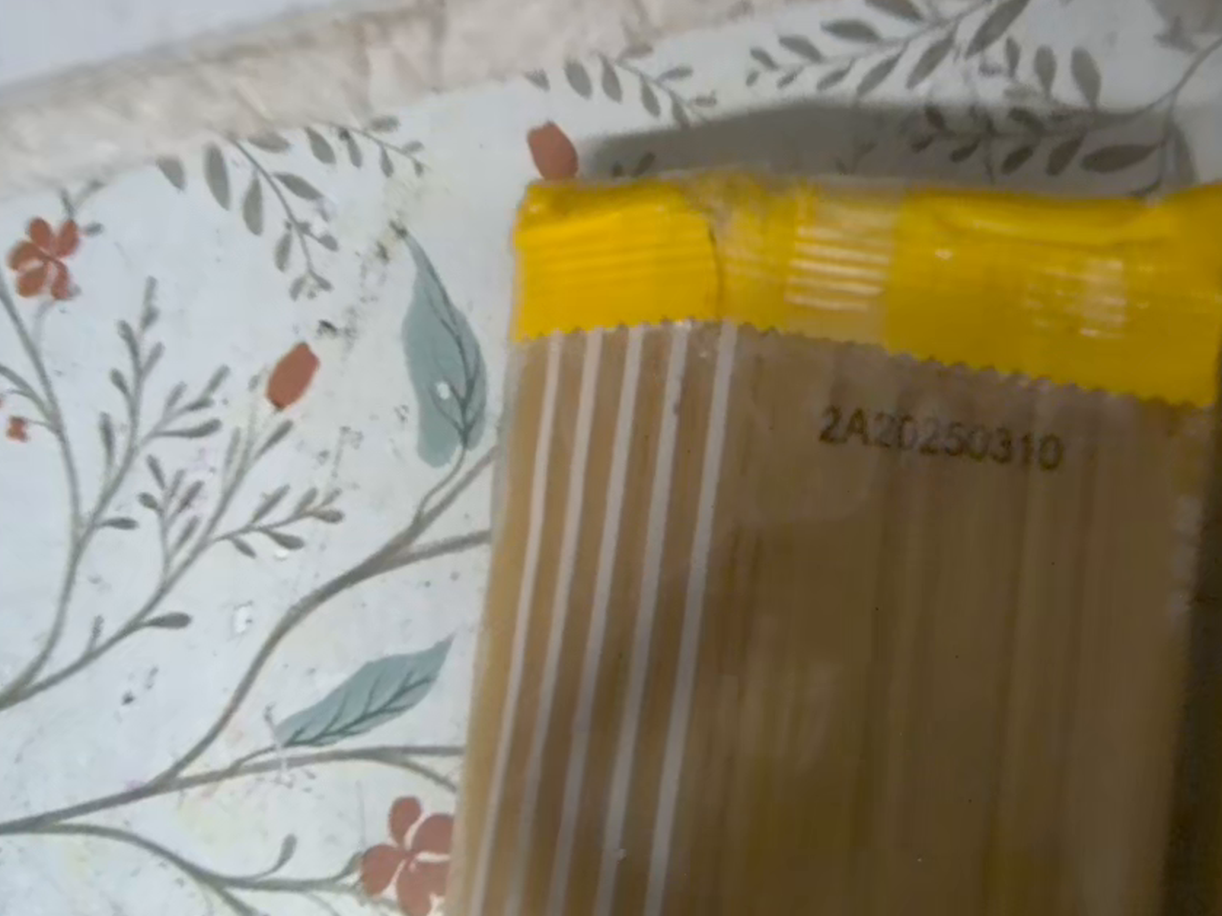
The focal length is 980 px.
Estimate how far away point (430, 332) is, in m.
0.14
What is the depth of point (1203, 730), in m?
0.11
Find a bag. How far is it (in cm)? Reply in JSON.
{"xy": [829, 673], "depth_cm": 10.7}
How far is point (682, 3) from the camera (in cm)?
8.2
